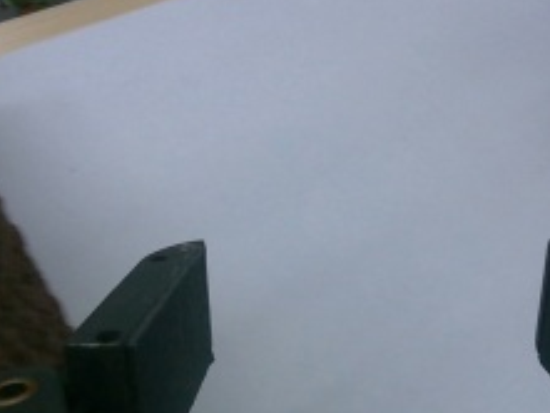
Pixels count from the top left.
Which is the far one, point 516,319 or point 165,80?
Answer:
point 165,80
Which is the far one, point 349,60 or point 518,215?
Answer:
point 349,60
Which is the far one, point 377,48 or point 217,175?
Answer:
point 377,48
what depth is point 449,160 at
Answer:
32.3 centimeters
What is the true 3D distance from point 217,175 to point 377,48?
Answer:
18.1 centimeters
